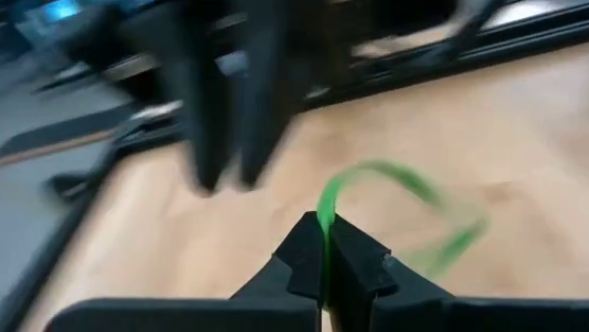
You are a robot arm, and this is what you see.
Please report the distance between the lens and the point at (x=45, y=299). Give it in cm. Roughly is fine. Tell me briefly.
About 35cm.
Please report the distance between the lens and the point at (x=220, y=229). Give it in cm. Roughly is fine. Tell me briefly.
About 36cm.
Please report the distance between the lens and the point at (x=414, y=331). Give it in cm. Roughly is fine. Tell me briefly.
About 5cm.
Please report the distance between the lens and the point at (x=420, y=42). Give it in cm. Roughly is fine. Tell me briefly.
About 50cm.
